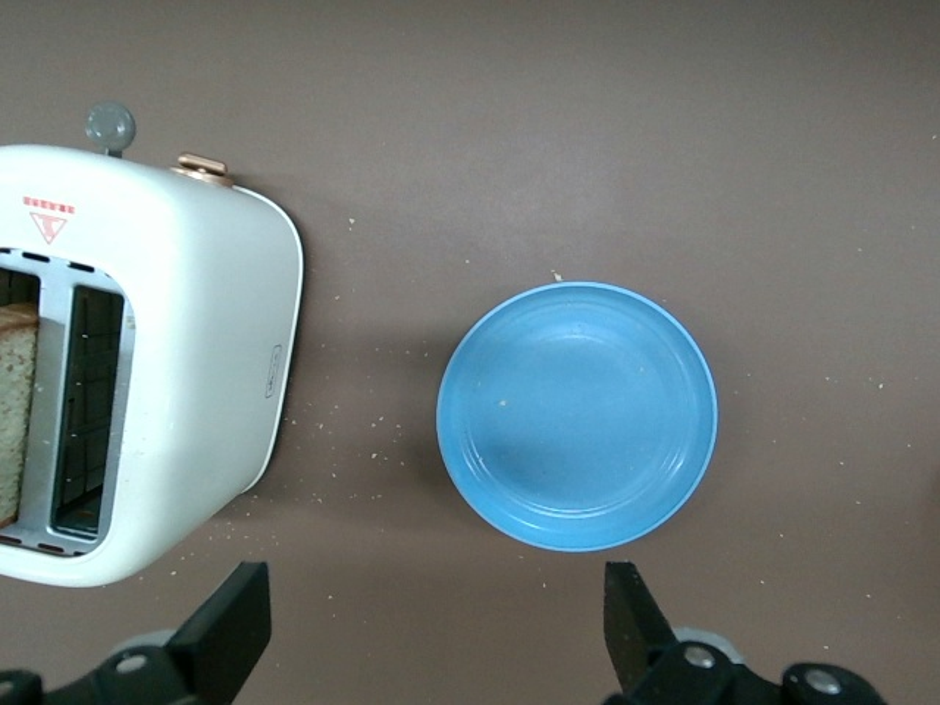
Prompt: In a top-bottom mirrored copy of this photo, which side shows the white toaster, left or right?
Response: Left.

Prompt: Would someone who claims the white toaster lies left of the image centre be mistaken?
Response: No.

